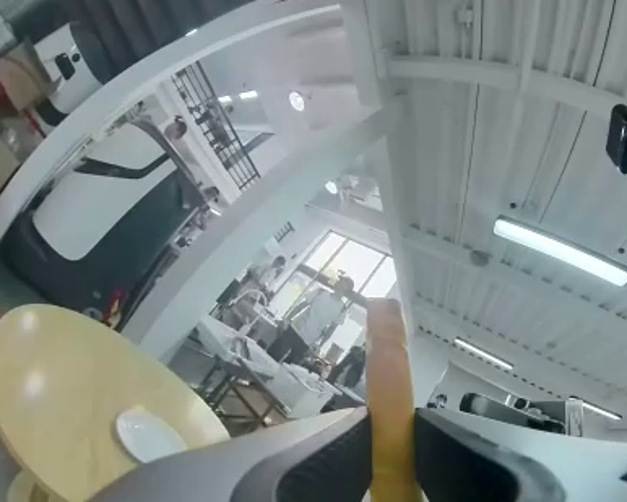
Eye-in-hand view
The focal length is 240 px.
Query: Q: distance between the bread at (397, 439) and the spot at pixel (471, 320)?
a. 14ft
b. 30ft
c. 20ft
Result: a. 14ft
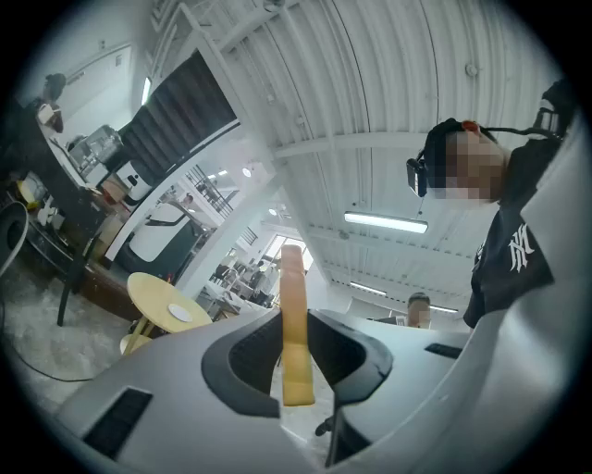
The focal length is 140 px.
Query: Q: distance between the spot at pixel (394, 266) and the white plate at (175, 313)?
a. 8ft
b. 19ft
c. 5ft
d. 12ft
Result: d. 12ft
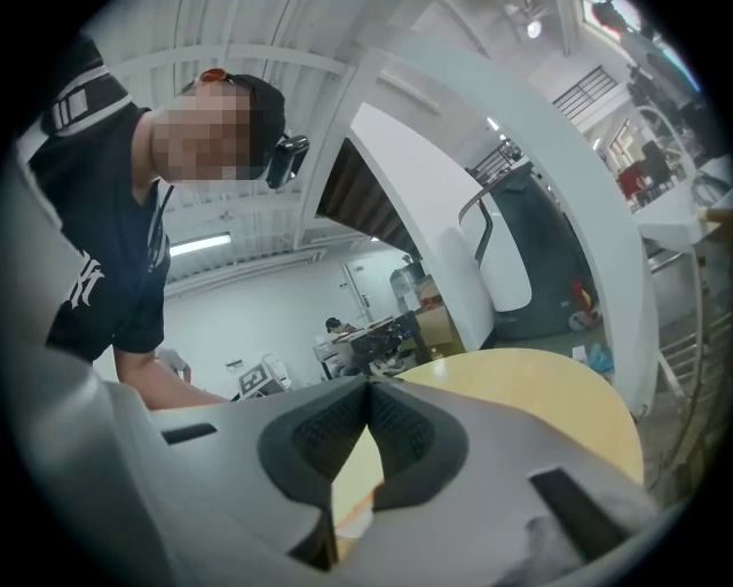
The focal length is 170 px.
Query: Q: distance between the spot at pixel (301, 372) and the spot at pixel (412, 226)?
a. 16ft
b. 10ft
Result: b. 10ft
